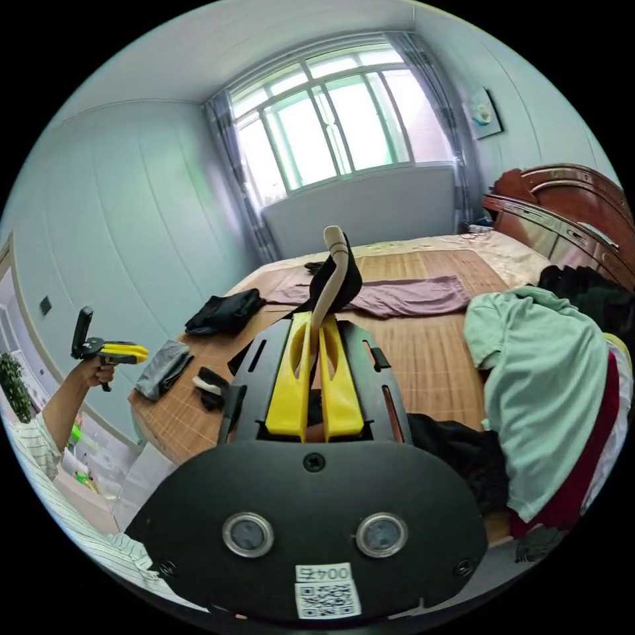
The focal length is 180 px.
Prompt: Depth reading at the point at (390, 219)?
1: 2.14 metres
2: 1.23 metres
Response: 1: 2.14 metres

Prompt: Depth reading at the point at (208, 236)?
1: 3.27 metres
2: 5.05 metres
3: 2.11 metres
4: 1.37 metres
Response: 3: 2.11 metres

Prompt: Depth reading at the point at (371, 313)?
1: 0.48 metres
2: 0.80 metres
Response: 2: 0.80 metres

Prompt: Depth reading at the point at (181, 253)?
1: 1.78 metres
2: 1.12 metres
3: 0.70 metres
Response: 1: 1.78 metres

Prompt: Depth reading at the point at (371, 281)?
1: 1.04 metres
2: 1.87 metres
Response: 1: 1.04 metres

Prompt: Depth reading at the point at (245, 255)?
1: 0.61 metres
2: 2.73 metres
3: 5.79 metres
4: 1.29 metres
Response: 2: 2.73 metres

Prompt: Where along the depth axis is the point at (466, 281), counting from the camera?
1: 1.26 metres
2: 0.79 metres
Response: 2: 0.79 metres

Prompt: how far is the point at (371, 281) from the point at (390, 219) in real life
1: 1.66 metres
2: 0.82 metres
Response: 1: 1.66 metres

